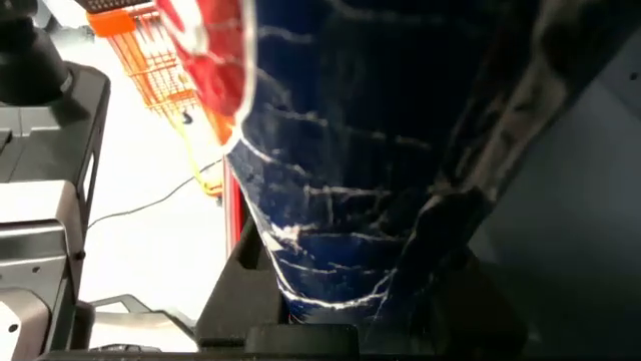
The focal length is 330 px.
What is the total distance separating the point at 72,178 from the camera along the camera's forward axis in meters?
0.370

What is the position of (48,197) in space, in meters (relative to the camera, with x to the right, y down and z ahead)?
(-0.283, 0.018, 0.346)

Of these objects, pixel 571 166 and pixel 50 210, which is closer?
pixel 571 166

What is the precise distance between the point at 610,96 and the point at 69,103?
1.835ft

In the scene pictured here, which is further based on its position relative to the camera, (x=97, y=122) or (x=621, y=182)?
(x=97, y=122)

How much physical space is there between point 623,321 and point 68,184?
482 mm

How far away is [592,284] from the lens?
19.7cm

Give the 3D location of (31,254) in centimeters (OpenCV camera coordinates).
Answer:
(-29.1, 7.6, 33.5)

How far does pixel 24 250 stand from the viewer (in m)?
0.333

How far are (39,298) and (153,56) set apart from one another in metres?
0.600

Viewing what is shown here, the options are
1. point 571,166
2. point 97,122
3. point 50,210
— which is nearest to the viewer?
point 571,166

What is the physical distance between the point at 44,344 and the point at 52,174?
17.5 centimetres

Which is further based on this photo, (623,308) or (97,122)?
(97,122)

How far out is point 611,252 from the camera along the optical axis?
20.0cm

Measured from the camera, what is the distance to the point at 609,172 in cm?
22.6

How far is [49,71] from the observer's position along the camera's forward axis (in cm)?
39.4

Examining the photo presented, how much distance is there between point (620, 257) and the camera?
197mm

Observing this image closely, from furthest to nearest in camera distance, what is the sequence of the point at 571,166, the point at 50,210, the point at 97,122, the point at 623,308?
the point at 97,122, the point at 50,210, the point at 571,166, the point at 623,308

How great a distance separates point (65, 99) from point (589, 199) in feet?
1.788

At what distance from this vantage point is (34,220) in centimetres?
33.2

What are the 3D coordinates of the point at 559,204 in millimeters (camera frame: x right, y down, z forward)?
(162, 16, 221)

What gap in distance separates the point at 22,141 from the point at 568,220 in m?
0.541

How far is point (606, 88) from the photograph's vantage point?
0.251 meters
